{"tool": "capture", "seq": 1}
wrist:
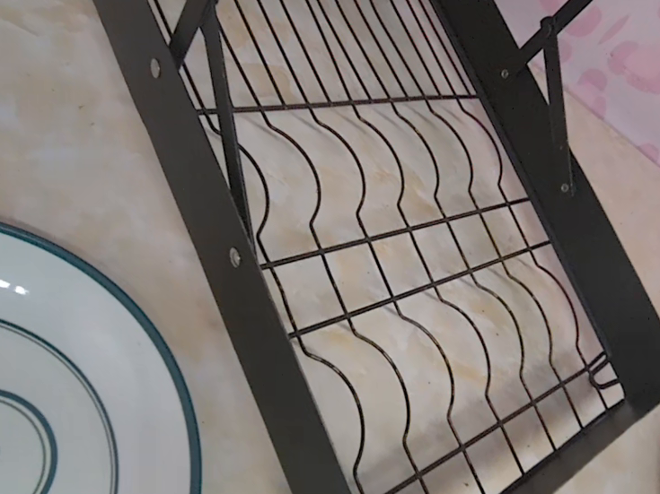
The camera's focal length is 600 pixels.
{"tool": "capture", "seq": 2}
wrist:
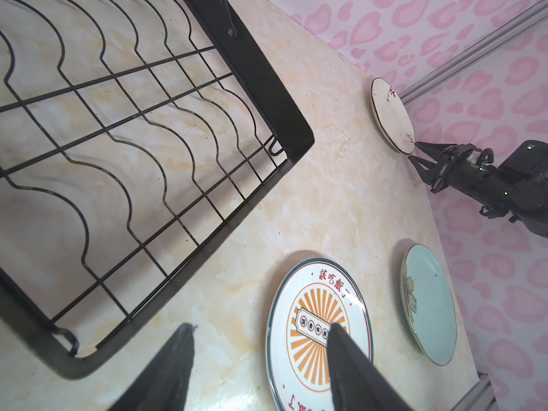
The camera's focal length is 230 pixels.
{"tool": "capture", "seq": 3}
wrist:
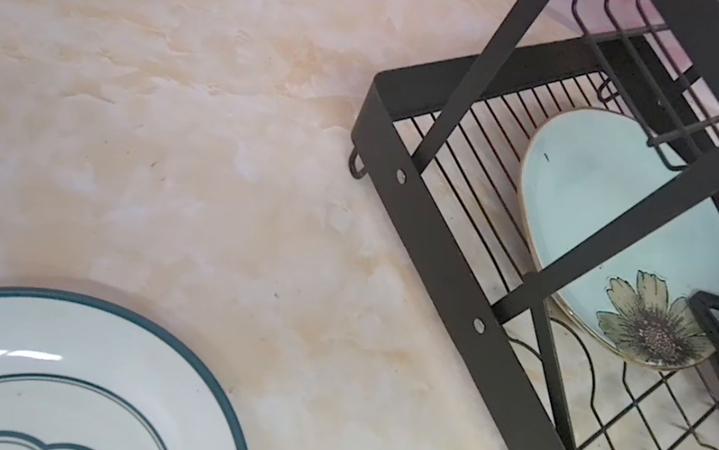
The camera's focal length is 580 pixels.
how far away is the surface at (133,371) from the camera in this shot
about 30.6 centimetres
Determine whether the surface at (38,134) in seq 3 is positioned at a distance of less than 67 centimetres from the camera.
yes
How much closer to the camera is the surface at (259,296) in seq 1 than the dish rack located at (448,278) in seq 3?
7.1 centimetres
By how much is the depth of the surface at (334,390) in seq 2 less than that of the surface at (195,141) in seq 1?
20.0 centimetres
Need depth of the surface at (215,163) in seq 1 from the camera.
about 27.4 centimetres
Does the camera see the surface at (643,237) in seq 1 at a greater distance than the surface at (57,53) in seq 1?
yes
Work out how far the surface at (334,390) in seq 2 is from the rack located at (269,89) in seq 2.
about 27.1 centimetres
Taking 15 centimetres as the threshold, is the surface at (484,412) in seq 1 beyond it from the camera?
yes
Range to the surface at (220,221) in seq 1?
about 28.0 centimetres
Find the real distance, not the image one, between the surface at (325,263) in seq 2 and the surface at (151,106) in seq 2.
about 26.7 centimetres
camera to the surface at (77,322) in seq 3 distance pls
about 30.4 centimetres
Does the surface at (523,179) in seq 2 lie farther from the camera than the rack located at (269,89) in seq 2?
yes
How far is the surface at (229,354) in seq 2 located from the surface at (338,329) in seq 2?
about 17.5 centimetres
